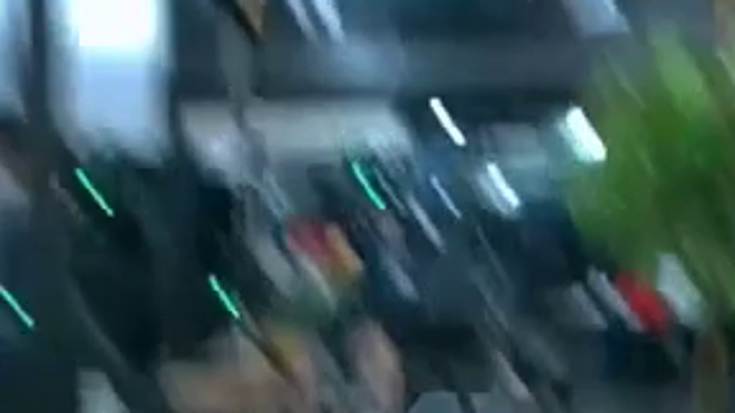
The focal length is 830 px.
Q: need distance the surface at (x=287, y=370) to the surface at (x=271, y=59)
A: They're about 2.21 metres apart.
Q: need distance the surface at (x=407, y=75) to the surface at (x=297, y=54)
A: They're about 0.52 metres apart.
Q: need distance the surface at (x=412, y=77) to the surface at (x=713, y=294)
A: They're about 3.55 metres apart.
Q: Of the surface at (x=26, y=322) and the surface at (x=271, y=59), which lies nearer to the camera?
A: Going with the surface at (x=26, y=322).
Q: Is the surface at (x=297, y=54) more in the foreground than the surface at (x=287, y=370)? True or false?
A: False.
Q: Can you tell me whether the surface at (x=412, y=77) or the surface at (x=713, y=294) is closer to the camera?
A: The surface at (x=713, y=294) is in front.
Q: How far does the camera sit from the surface at (x=407, y=75)?
A: Its depth is about 4.00 metres.
